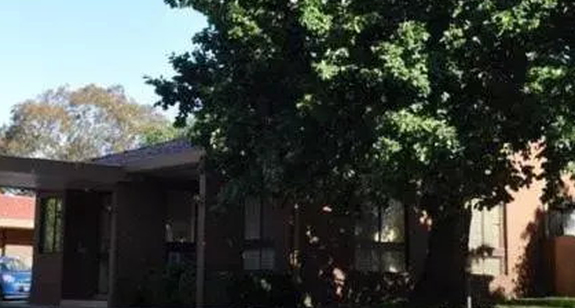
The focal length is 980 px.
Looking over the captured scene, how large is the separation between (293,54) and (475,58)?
10.8 feet

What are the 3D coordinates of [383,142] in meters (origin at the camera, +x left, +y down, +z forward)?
(-1.50, -0.18, 15.56)

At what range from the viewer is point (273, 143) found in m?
17.9

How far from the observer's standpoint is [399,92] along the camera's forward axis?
53.5ft

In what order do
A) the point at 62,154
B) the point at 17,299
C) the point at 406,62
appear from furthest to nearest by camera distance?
1. the point at 62,154
2. the point at 17,299
3. the point at 406,62

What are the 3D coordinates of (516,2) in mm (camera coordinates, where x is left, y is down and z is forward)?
(-3592, -2387, 15582)

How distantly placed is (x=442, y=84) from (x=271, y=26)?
127 inches

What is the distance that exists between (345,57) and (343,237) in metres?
10.2

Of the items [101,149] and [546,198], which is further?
[101,149]

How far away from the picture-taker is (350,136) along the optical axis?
1694cm

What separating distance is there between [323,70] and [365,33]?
1390mm

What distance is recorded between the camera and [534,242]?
1175 inches

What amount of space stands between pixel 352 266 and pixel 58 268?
960 cm

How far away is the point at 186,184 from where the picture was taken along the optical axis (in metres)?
28.7

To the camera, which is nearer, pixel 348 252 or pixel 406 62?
pixel 406 62

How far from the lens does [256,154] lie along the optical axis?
1854 centimetres

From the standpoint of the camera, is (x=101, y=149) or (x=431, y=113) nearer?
(x=431, y=113)

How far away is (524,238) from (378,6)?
48.1ft

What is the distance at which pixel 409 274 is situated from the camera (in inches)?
1055

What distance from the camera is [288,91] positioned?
725 inches

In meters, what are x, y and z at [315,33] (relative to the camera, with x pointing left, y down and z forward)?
(-0.47, -2.01, 16.47)

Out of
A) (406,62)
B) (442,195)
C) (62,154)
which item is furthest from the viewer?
(62,154)

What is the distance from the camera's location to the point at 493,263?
2861cm
